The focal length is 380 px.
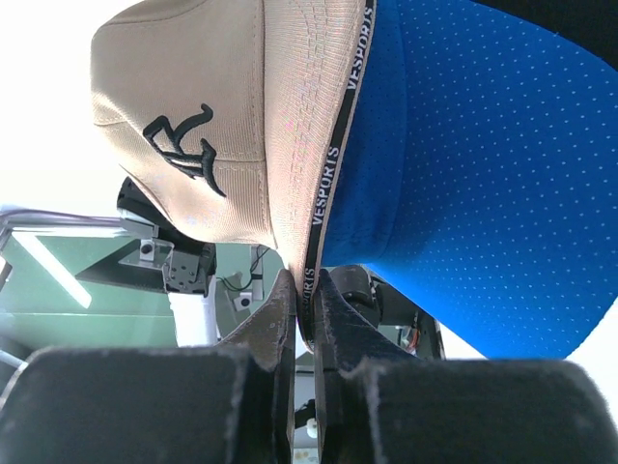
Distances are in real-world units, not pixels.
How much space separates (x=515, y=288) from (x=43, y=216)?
1068 millimetres

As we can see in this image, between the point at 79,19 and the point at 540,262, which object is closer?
the point at 540,262

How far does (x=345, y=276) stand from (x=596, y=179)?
441 mm

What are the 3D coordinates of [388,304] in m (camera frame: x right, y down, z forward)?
(0.113, 0.107, 0.554)

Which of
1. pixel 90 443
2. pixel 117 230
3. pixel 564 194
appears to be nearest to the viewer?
pixel 90 443

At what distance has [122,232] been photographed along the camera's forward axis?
94.3 centimetres

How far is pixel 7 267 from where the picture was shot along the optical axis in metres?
0.861

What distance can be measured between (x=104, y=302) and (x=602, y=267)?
209.5cm

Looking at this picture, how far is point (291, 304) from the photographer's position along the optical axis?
0.355 feet

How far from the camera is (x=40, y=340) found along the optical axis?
2.266 metres

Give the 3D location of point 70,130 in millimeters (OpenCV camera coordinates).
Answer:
(-455, -192, 705)

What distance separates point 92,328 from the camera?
2.121 m

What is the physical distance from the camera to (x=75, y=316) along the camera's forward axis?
6.525 feet

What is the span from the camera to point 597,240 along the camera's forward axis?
13.9cm

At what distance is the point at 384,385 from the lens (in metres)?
0.035

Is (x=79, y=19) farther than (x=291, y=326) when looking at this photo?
Yes

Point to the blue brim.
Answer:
[483,192]

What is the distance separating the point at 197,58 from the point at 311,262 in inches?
4.47
